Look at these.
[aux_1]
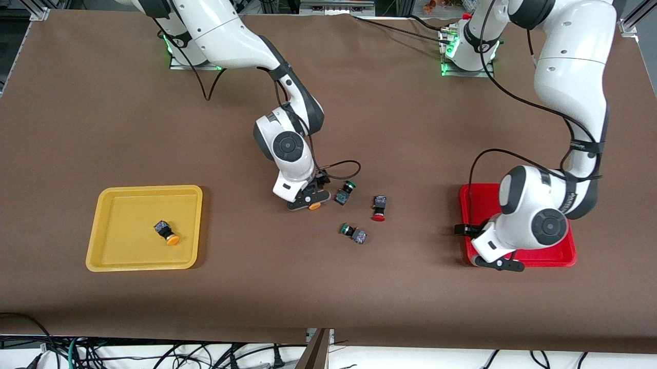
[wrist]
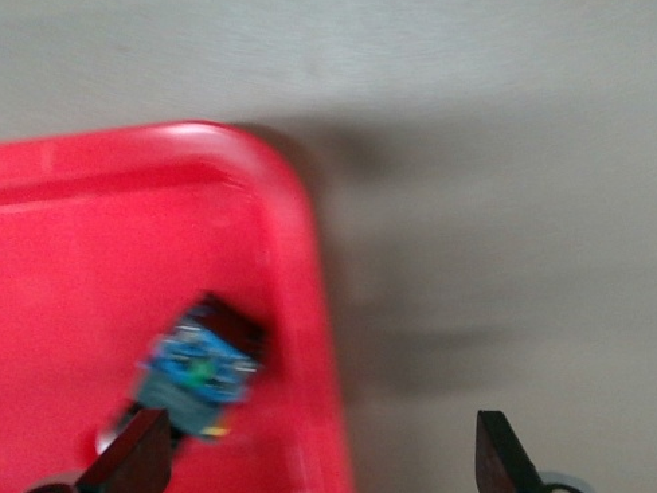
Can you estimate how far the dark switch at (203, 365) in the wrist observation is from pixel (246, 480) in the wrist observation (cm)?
7.9cm
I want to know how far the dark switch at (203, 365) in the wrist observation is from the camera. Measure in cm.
19.3cm
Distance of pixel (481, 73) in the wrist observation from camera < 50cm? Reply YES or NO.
YES
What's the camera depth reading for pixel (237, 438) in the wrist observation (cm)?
23.5cm
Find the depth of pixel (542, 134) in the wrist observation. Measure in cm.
19.6cm
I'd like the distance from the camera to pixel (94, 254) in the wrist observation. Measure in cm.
21.5cm
